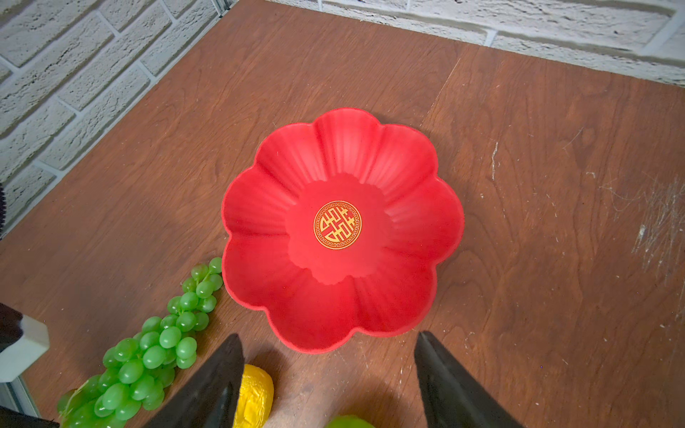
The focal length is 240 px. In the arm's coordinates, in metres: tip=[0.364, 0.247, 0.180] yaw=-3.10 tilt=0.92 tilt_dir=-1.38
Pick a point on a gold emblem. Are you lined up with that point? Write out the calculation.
Gold emblem: pixel (339, 219)
Where the gripper would land if it went straight down: (355, 335)
Offset right in the picture ≈ -0.019 m
Offset up in the picture ≈ 0.123 m
Picture right, in the arm's axes = (cos(yaw), sin(yaw)) = (cos(-3.10), sin(-3.10)) = (-0.999, -0.042)
Picture up, in the arm's axes = (-sin(yaw), cos(yaw)) = (0.042, -0.999)
Move = offset right × picture right + offset up × picture up = -0.019 × (-0.999, -0.042) + 0.123 × (0.042, -0.999) = (0.024, -0.122) m
Target = tip + move = (0.364, 0.247) + (0.024, -0.122) = (0.388, 0.125) m
Distance to move = √(0.024² + (-0.122)²) = 0.124 m
Lined up (within 0.02 m)? 0.124 ≥ 0.02, so no
